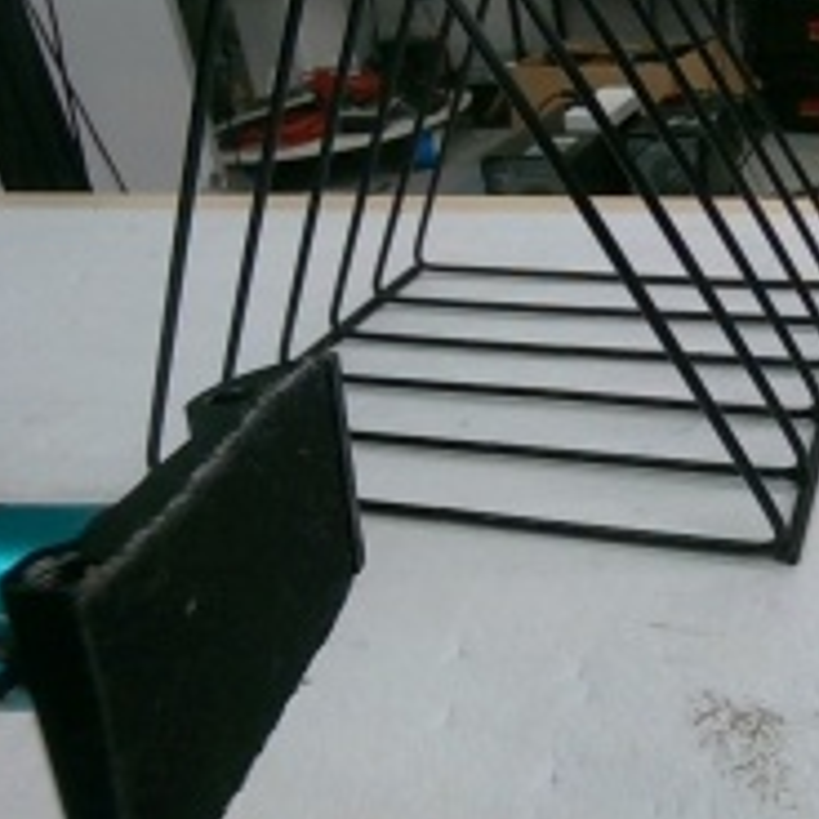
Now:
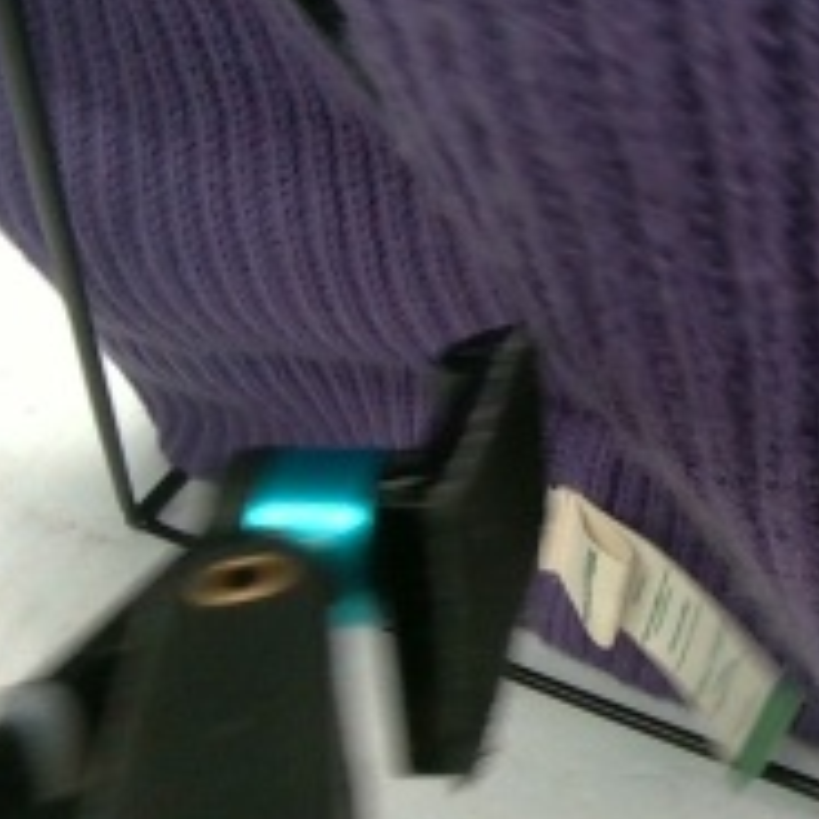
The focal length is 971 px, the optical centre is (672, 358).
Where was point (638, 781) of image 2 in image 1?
[571, 563]
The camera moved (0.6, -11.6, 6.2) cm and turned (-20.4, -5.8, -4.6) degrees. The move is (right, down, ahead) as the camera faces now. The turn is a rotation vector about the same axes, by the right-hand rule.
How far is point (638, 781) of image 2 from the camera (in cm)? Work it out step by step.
Same point in image 1: (571, 563)
Lens distortion: small
With the camera's turn undone = (571, 563) rotated by (20.4, 5.8, 4.6) degrees = (669, 208)
Disparity in y = 208 − 781 = -573 px
Pixels from centre = 208 − 358 = -150 px
Depth = (focal length × move down − pixels from centre × move ahead) / disparity = (971 × (-11.6) − (-150) × 6.2) / (-573) = (-11263.6 − (-930)) / (-573) = -10333.6 / (-573) = 18.0 cm
